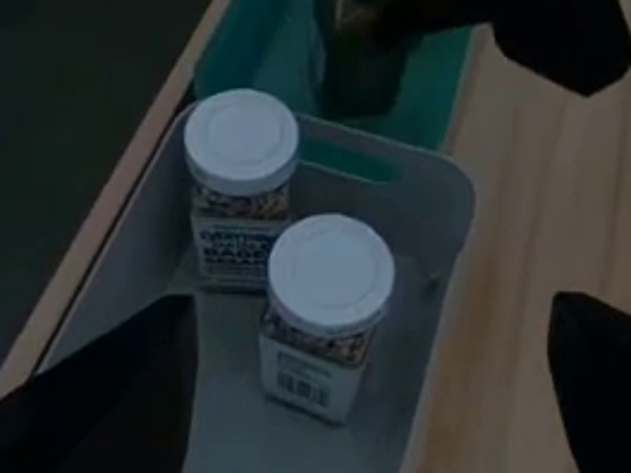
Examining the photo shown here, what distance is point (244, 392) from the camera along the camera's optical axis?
362mm

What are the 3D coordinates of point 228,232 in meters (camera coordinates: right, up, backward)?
(-0.037, 0.002, -0.332)

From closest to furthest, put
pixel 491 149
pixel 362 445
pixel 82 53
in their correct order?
pixel 362 445 < pixel 491 149 < pixel 82 53

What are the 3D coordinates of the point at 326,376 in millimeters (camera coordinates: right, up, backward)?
(4, -55, -311)

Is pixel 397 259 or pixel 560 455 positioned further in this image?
pixel 397 259

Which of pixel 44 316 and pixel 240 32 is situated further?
pixel 240 32

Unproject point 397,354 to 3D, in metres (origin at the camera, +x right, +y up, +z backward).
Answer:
(0.039, -0.056, -0.374)

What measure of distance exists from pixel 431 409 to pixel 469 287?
0.07 meters

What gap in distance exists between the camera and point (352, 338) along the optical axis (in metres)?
0.28

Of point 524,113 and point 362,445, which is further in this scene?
point 524,113

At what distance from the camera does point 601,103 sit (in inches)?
18.38

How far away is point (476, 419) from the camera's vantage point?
1.194 ft

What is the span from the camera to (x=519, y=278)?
1.322ft

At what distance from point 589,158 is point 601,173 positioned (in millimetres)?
11

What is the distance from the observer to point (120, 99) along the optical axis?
1.53 meters

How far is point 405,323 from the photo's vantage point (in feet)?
1.25

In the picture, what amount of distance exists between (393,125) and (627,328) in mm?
347

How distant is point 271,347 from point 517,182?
193 millimetres

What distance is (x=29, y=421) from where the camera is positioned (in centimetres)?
6.8

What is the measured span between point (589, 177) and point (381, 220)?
0.449 feet

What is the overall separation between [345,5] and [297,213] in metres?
0.10

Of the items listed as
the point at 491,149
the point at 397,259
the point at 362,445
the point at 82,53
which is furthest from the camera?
the point at 82,53

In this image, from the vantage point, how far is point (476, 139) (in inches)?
17.63
